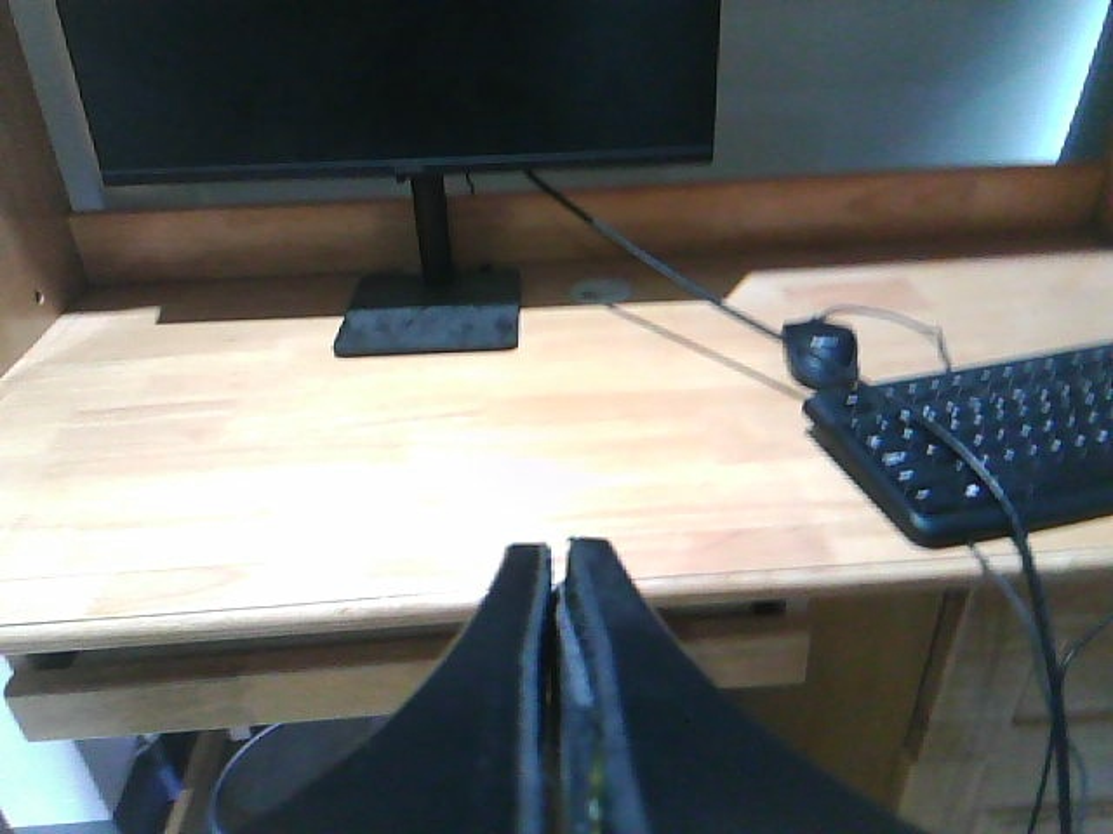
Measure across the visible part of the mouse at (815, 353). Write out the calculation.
Physical span ~ 5.7 cm
Edge pixels: (786, 358), (856, 348)
Apparent span = sqrt((856 - 786)**2 + (358 - 348)**2) = 71 px
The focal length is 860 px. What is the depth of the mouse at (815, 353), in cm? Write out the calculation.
Distance from the camera = focal length * physical span / apparent span = 860 * 5.7 / 71 = 69.0 cm
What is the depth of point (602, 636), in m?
0.093
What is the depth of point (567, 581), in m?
0.113
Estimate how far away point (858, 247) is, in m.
1.029
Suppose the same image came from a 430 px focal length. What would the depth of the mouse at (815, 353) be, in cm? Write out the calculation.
Distance from the camera = focal length * physical span / apparent span = 430 * 5.7 / 71 = 34.5 cm
